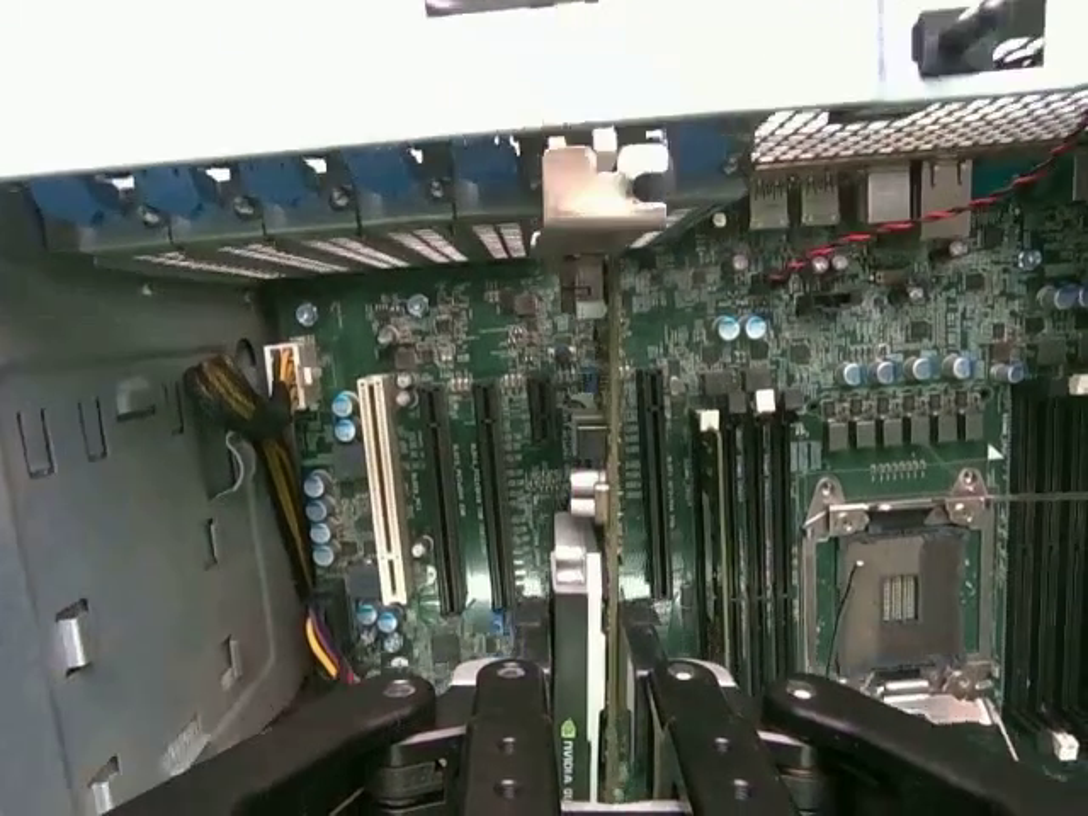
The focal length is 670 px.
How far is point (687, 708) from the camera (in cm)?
9.5
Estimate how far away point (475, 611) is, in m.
0.265
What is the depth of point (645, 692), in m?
0.107
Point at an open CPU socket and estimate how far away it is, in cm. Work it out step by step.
Position in the image: (893, 585)
Endpoints: (803, 595), (993, 595)
Span in the image = 993 - 803 = 190 px
Real span ≈ 7.7 cm
Depth = focal length * real span / span in the image = 670 * 7.7 / 190 = 27.2 cm
